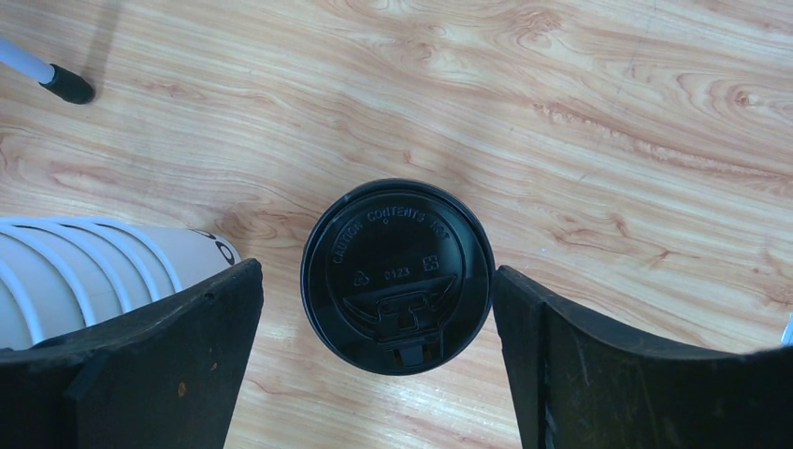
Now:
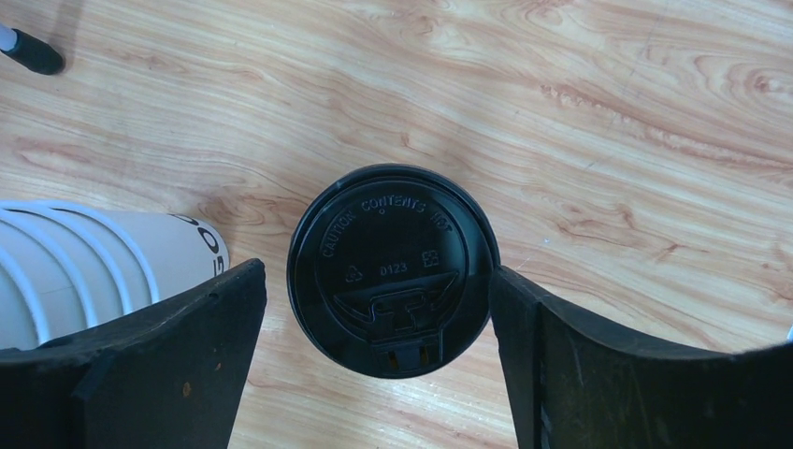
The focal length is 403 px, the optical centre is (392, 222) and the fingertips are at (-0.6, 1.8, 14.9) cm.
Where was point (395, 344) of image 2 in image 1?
[399, 342]
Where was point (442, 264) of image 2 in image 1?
[441, 268]
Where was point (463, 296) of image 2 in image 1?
[460, 297]
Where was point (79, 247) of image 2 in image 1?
[118, 258]
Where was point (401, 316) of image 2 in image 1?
[405, 317]
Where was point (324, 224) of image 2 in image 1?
[334, 233]
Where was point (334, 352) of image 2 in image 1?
[344, 351]
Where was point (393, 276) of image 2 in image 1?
[397, 280]
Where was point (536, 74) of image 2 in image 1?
[528, 93]
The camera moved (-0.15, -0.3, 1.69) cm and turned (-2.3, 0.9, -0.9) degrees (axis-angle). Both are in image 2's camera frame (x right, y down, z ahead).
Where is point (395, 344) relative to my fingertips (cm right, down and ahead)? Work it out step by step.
Match in image 1: (399, 342)
Lens distortion: small
With the camera's turn undone = (399, 342) rotated by (2.3, -0.9, 0.9) degrees = (391, 325)
Parallax in y = 325 − 344 = -19 px
Pixels from centre = 325 − 222 = 103 px
Depth = (focal length × move down − pixels from centre × move ahead) ÷ parallax = (403 × (-0.3) − 103 × 1.69) ÷ (-19) = (-120.9 − 174.07) ÷ (-19) = -294.97 ÷ (-19) = 15.5 cm
Right of the camera = (x − centre x) × depth ÷ focal length = (395 − 392) × 15.5 ÷ 403 = 0.1 cm
Down from the camera = (y − centre y) × depth ÷ focal length = (344 − 222) × 15.5 ÷ 403 = 4.7 cm
From the fingertips = (right, down, depth) − fingertips = (0.1, 4.7, 15.5) − (-0.6, 1.8, 14.9) = (0.7, 2.9, 0.6) cm
If I closed now, would that point be between the fingertips? no
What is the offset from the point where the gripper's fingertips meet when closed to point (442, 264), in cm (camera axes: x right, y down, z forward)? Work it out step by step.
Match in image 1: (441, 268)
Lens distortion: small, but the shift is too small to rely on once the turn is undone
Depth ≈ 14.4 cm
Right of the camera = (x − centre x) × depth ÷ focal length = (442 − 392) × 14.4 ÷ 403 = 1.8 cm
Down from the camera = (y − centre y) × depth ÷ focal length = (264 − 222) × 14.4 ÷ 403 = 1.5 cm
From the fingertips = (right, down, depth) − fingertips = (1.8, 1.5, 14.4) − (-0.6, 1.8, 14.9) = (2.4, -0.3, -0.5) cm
If I closed now, would that point be between the fingertips? maybe
